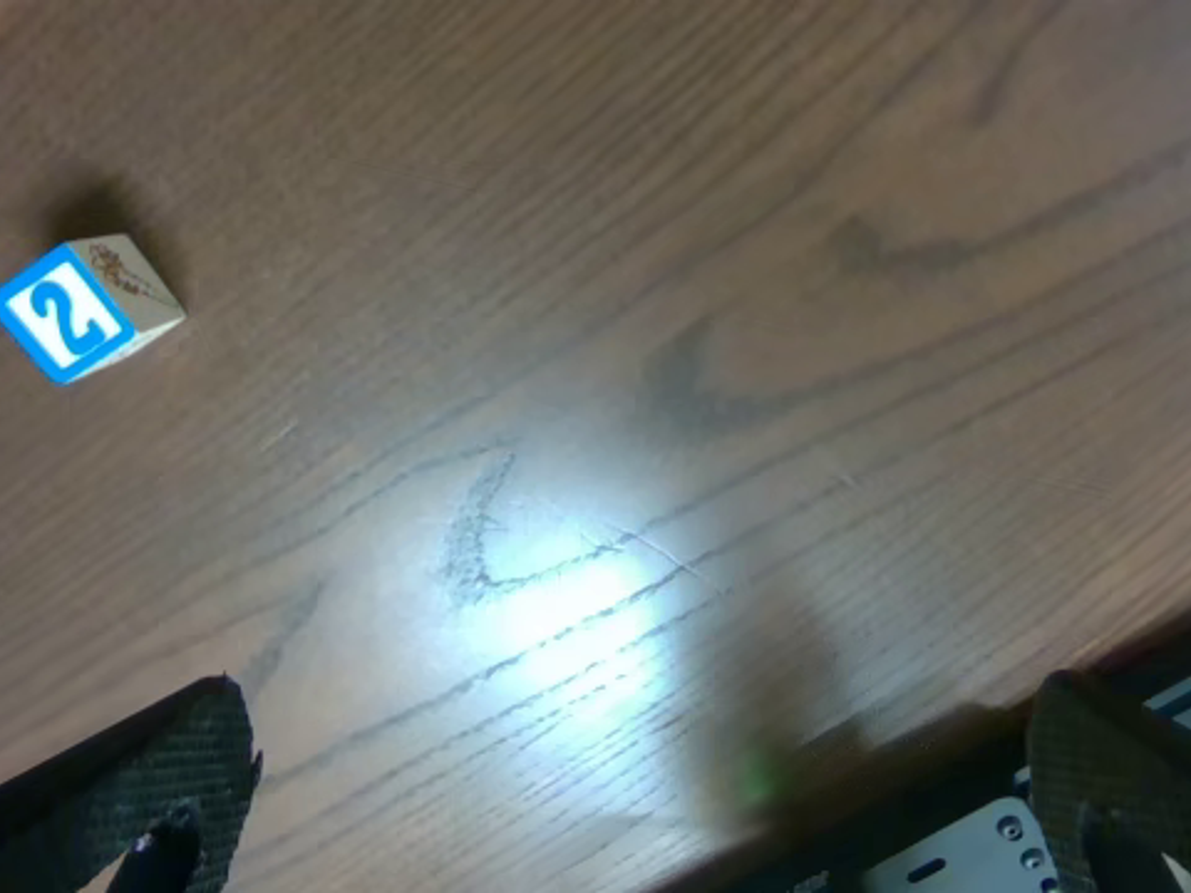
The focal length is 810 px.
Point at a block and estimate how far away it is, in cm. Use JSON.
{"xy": [85, 306], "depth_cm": 21.8}
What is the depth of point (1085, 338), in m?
0.266
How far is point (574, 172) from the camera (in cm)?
24.2
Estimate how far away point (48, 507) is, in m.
0.268
